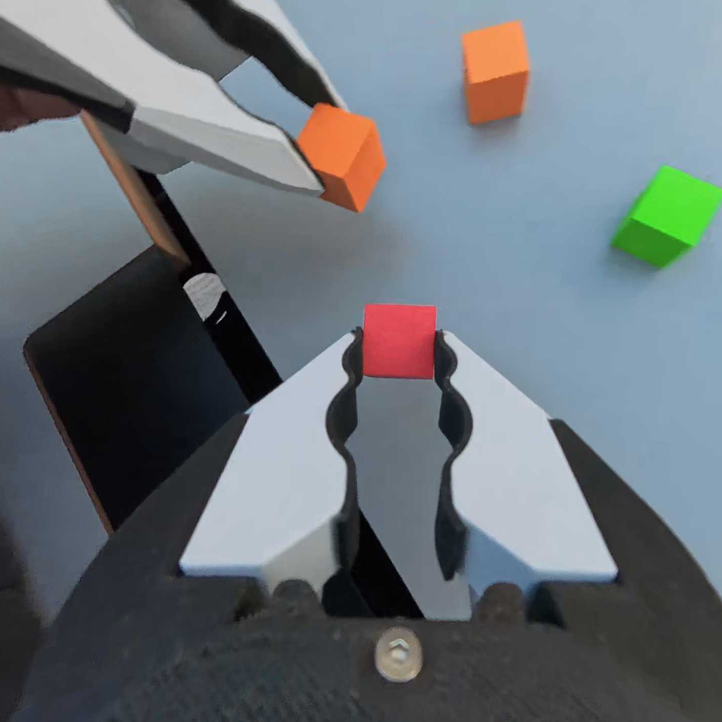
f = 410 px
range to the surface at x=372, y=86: 8.6 in
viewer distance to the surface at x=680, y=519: 6.1 in
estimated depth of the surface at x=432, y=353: 5.5 in
